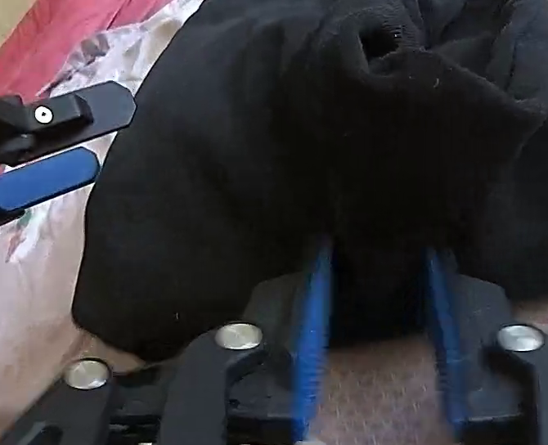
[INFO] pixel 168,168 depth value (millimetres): 166
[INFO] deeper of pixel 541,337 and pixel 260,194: pixel 260,194
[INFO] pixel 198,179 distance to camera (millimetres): 157
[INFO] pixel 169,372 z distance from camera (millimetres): 84
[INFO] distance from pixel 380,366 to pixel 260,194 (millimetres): 59
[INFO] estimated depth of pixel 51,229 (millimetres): 419
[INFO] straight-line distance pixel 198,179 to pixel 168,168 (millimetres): 16
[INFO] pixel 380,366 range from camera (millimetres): 137
